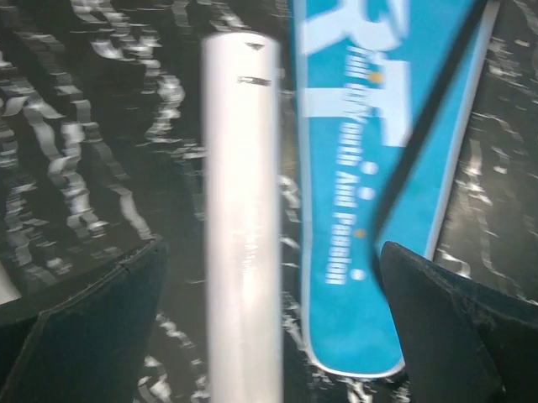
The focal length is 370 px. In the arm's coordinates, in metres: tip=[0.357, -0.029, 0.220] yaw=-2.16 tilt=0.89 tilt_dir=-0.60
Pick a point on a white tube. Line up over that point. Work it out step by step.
White tube: pixel (241, 54)
Where the gripper would land: (274, 227)
Gap right in the image ~ -0.026 m
Gap up in the image ~ 0.140 m
Image right, in the arm's axes = (cos(yaw), sin(yaw)) = (cos(-2.16), sin(-2.16)) = (-0.556, -0.831)
Image up, in the arm's axes = (-sin(yaw), cos(yaw)) = (0.831, -0.556)
Move = gap right * image right + gap up * image up = -0.026 * (-0.556, -0.831) + 0.140 * (0.831, -0.556) = (0.131, -0.056) m
Goal = tip + move = (0.357, -0.029) + (0.131, -0.056) = (0.488, -0.085) m
Length of the move = sqrt(0.131**2 + (-0.056)**2) = 0.142 m
Lined up to begin with (within 0.02 m)? 0.142 >= 0.02, so no
